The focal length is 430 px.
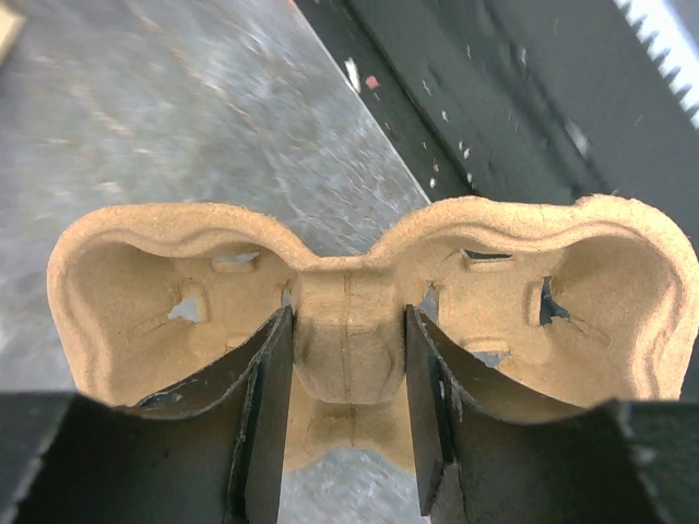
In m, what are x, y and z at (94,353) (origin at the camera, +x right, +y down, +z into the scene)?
(-0.096, 0.033, 0.156)

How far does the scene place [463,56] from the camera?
0.24 m

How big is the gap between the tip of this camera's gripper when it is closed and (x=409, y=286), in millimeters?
27

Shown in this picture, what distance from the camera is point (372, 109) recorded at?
0.861ft

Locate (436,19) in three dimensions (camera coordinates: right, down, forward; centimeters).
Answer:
(4.6, -13.9, 24.1)

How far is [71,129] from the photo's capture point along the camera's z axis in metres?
0.31

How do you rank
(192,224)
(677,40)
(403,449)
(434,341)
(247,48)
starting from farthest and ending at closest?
1. (247,48)
2. (677,40)
3. (403,449)
4. (192,224)
5. (434,341)

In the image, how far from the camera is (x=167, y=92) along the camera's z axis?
285mm

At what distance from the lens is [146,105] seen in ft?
0.95

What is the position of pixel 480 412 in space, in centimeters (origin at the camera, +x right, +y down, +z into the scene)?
(1.8, 2.1, 6.2)

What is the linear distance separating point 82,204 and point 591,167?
34.6cm

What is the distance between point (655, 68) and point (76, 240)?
11.05 inches

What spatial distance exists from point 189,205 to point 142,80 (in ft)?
0.69

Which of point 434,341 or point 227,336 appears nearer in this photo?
point 434,341

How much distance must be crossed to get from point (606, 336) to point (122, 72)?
1.061 ft

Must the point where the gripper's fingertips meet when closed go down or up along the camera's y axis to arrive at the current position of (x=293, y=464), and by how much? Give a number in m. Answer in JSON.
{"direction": "down", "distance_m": 0.054}

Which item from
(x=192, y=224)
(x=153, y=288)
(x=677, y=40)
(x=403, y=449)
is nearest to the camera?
(x=192, y=224)

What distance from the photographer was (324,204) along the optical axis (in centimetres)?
27.9

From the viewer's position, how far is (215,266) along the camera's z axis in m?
0.18

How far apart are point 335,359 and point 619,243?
95 mm

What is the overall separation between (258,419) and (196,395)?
14 millimetres

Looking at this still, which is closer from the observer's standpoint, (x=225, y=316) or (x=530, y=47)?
(x=225, y=316)

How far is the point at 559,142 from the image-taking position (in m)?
0.24

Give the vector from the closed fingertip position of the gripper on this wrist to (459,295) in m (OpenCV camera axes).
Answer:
(0.043, -0.006, 0.023)

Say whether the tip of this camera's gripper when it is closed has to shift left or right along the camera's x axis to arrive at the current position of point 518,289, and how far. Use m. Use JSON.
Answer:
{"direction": "right", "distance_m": 0.066}

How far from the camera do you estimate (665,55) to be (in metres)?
0.22

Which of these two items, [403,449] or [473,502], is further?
[403,449]
